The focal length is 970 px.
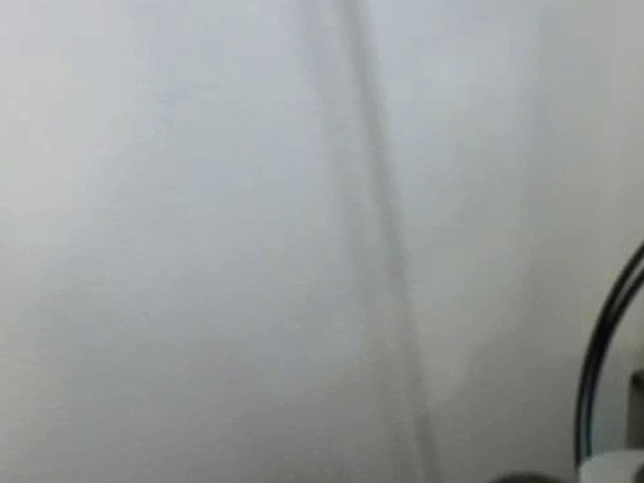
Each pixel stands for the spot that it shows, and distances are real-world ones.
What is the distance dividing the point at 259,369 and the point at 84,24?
28.9cm

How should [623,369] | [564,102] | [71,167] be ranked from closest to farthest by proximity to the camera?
1. [71,167]
2. [564,102]
3. [623,369]

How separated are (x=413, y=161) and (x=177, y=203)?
7.05 inches

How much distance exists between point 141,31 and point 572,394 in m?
0.658

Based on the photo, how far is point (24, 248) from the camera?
577mm

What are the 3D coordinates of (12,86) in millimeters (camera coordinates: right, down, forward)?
(-148, -74, 529)

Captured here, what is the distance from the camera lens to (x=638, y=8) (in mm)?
765

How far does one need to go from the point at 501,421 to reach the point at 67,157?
1.815 ft

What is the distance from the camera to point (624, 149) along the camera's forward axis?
852mm

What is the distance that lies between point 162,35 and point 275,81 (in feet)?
0.256

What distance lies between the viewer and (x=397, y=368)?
818 mm

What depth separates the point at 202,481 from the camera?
751mm

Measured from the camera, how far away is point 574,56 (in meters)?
0.750

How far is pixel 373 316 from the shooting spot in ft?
2.518

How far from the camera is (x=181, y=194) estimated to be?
614mm

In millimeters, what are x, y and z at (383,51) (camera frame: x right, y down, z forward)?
(41, -122, 642)

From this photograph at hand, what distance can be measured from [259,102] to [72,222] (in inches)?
5.00

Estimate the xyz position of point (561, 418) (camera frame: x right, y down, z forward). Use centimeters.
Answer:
(26.1, 19.5, 103.7)

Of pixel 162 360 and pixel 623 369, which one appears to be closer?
pixel 162 360

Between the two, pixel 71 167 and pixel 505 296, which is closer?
pixel 71 167

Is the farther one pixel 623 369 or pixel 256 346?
pixel 623 369

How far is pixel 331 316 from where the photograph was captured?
740mm

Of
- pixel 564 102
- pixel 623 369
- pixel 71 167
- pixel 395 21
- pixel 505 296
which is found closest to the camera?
pixel 71 167
